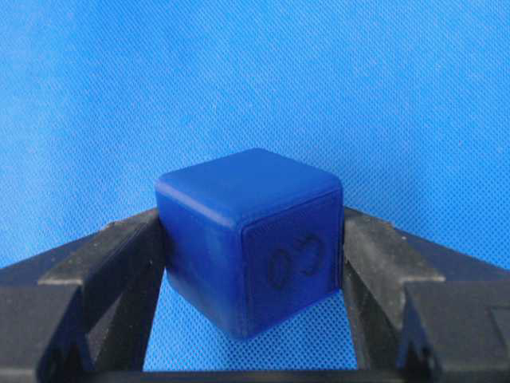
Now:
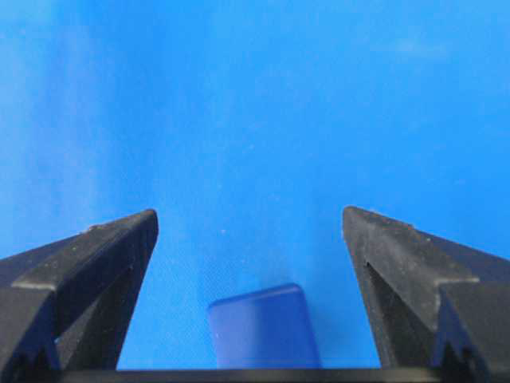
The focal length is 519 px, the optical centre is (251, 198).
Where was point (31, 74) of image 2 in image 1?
out of view
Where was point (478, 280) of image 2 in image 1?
on the gripper
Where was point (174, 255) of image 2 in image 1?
hidden
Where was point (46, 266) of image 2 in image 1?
on the gripper
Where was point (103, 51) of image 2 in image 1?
out of view
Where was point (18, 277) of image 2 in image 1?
on the gripper
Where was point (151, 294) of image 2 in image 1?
hidden
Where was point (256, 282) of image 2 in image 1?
hidden
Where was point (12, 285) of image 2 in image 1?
on the gripper
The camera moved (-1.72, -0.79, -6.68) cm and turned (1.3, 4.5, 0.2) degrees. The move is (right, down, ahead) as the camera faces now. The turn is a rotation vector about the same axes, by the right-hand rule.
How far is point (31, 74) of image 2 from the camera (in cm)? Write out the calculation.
In image 1: out of view, so can't triangulate
Estimated depth ≈ 27.3 cm
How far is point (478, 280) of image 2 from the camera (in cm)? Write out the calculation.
In image 1: it moves with the camera, so can't triangulate
Estimated depth ≈ 9.0 cm
